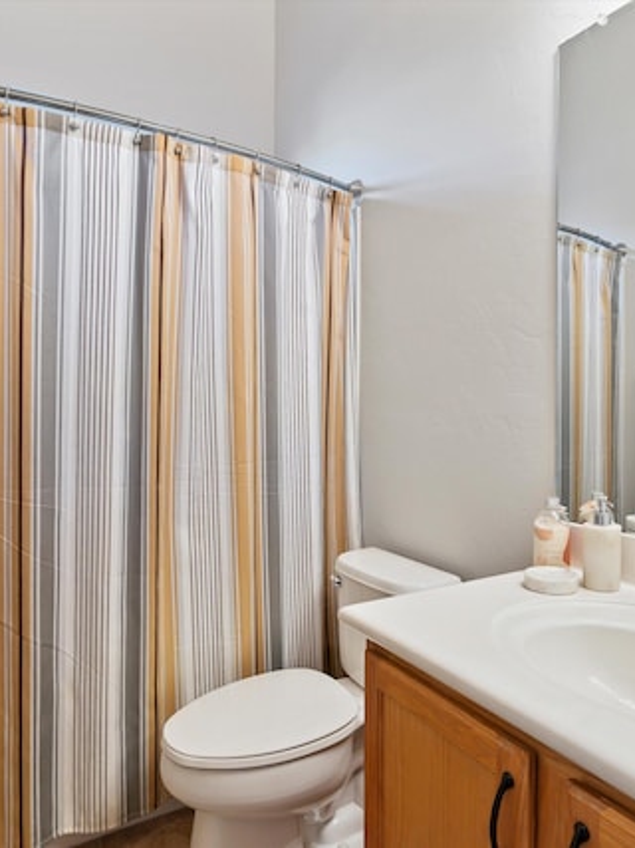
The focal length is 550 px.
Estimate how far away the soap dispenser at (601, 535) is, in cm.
102.0
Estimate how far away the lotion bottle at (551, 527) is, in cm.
108.7
